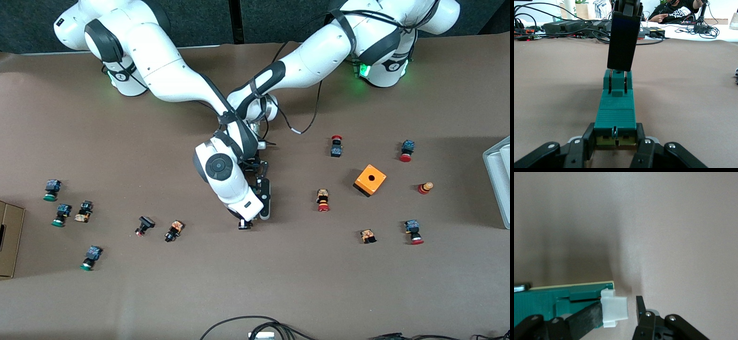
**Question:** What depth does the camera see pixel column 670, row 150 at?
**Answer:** about 103mm

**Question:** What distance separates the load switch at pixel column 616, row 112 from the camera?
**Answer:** about 155mm

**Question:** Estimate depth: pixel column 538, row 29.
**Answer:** about 774mm

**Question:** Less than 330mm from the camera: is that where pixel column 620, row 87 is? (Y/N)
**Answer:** Y

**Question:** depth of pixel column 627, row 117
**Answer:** about 149mm

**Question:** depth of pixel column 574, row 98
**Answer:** about 229mm

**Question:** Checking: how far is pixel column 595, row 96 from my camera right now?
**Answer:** about 234mm

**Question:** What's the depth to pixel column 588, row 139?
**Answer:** about 126mm

